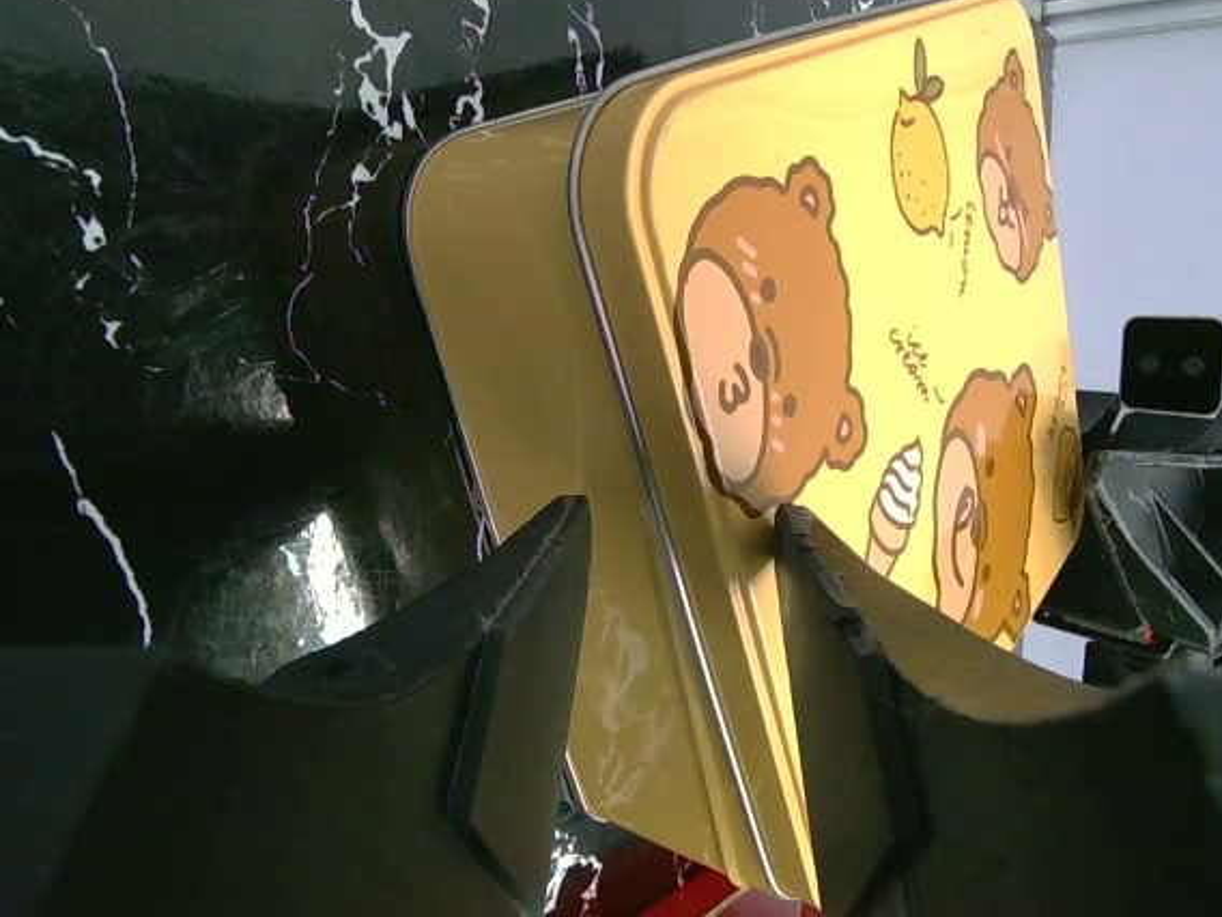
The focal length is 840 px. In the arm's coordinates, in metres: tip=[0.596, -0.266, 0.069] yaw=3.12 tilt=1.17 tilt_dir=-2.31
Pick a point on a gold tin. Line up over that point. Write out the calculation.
Gold tin: at (739, 283)
Going straight down, the gripper lands at: (490, 486)
Gap right in the image ≈ -0.006 m (measured in the arm's xy plane; from this camera angle, the point appears right of the landing spot)
Gap up in the image ≈ 0.041 m
Image right, in the arm's axes = (cos(yaw), sin(yaw)) = (cos(3.12), sin(3.12)) = (-1.000, 0.022)
Image up, in the arm's axes = (-sin(yaw), cos(yaw)) = (-0.022, -1.000)
Move = gap right * image right + gap up * image up = -0.006 * (-1.000, 0.022) + 0.041 * (-0.022, -1.000) = (0.005, -0.041) m
Target = tip + move = (0.596, -0.266) + (0.005, -0.041) = (0.601, -0.307) m
Length of the move = sqrt(0.005^2 + (-0.041)^2) = 0.041 m
Lined up before moving (within 0.02 m)? 0.041 >= 0.02, so no
